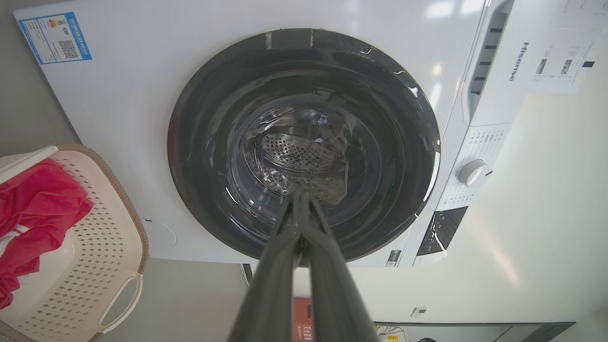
As seen in the photo, which lies farther from the camera: the spot at (352,98) or the spot at (124,284)?
The spot at (124,284).
From the spot at (352,98), how far is the spot at (124,284)?
0.550 metres.
How far does the camera sit from the spot at (419,257)?
0.573 metres.
How far is the spot at (118,199) from where the picture was taken?
0.397 metres.
What's the z-distance of the spot at (176,191) from the camera?
0.495 metres.
Distance of the spot at (118,199) relative to the spot at (331,169)?
0.397 metres.
Depth of the spot at (331,169) from the viewer?
0.483 metres.
